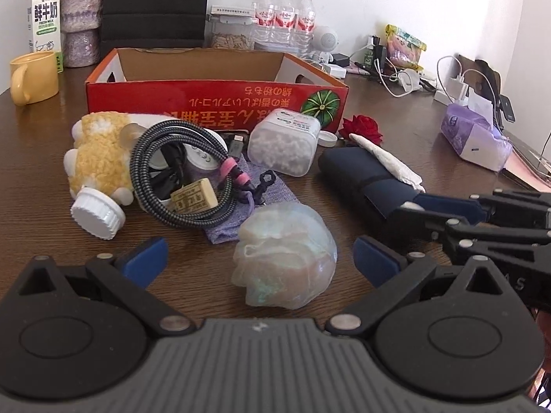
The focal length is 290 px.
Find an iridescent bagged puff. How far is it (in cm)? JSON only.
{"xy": [286, 253], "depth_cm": 14.1}
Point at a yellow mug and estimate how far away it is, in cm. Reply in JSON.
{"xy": [32, 79], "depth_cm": 36.0}
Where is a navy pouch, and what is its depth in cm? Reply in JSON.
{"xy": [356, 175], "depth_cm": 26.4}
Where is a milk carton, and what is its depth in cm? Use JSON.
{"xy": [44, 15], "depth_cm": 44.6}
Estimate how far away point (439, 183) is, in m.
0.333
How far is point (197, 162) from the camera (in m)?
0.239
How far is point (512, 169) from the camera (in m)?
0.405
